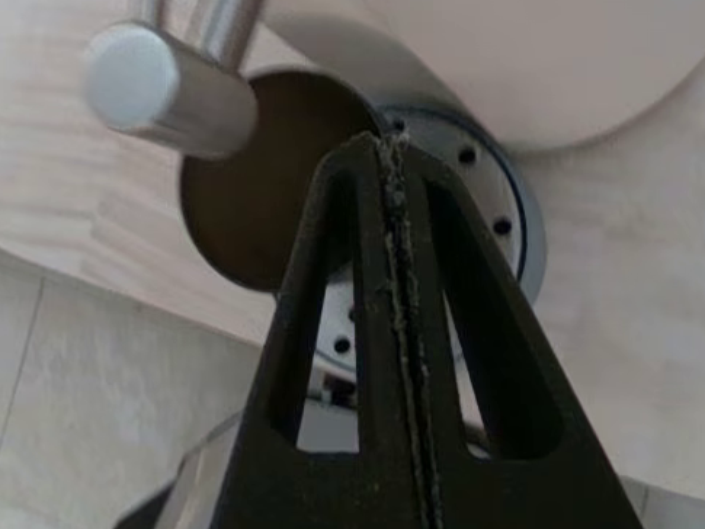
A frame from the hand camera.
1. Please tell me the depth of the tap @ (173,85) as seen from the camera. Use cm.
21.2 centimeters
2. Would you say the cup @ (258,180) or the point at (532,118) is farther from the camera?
the point at (532,118)
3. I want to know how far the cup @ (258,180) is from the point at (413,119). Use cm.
11.4 centimeters
